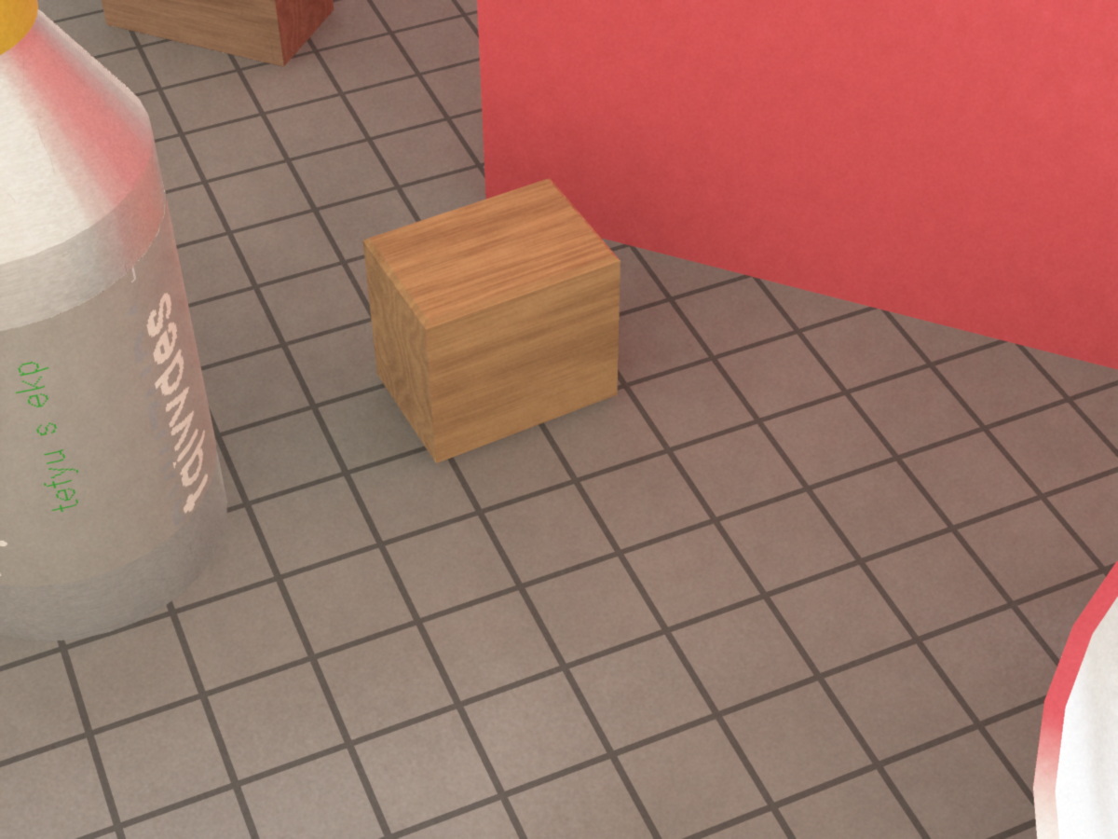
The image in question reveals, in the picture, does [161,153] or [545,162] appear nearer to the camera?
[545,162]

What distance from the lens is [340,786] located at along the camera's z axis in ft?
0.96

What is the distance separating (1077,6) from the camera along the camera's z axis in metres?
0.31

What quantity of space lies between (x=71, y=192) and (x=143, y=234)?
17 mm

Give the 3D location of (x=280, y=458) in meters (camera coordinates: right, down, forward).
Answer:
(-0.053, 0.007, 0.346)

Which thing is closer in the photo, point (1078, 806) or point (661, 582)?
point (1078, 806)

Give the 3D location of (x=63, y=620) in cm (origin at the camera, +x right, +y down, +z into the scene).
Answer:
(-8.5, 3.4, 31.1)

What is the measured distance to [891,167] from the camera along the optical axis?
349 mm

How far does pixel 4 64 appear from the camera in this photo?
253 millimetres

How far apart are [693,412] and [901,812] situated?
0.10 metres

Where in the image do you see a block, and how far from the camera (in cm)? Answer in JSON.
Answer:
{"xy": [494, 317], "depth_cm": 32.5}

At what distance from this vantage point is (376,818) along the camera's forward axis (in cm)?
29.0

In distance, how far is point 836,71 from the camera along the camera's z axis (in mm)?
340

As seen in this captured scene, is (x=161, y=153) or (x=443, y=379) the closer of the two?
(x=443, y=379)

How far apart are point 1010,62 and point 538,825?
0.516 feet

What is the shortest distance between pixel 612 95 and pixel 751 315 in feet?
0.17

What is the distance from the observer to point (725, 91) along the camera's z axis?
0.35 m

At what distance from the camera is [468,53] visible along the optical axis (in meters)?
0.44
